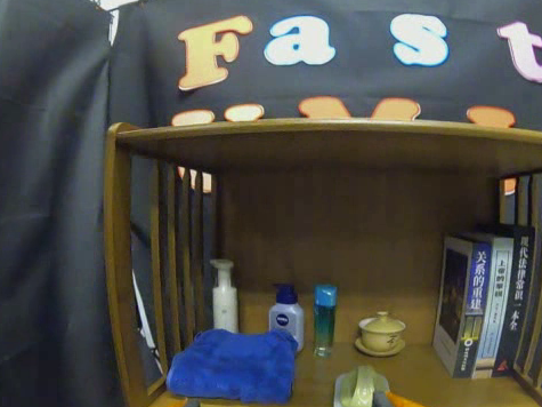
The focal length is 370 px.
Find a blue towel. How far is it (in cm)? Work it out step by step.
Location: (233, 365)
Edge pixels: (171, 365), (294, 367)
Apparent size = sqrt((294 - 171)**2 + (367 - 365)**2) = 123 px
Actual size ~ 17.5 cm
Depth = focal length * actual size / apparent size = 370 * 17.5 / 123 = 52.6 cm
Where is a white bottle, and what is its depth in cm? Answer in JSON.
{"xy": [283, 319], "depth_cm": 69.7}
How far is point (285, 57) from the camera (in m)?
1.15
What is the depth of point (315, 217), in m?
0.74
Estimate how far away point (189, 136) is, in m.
0.38
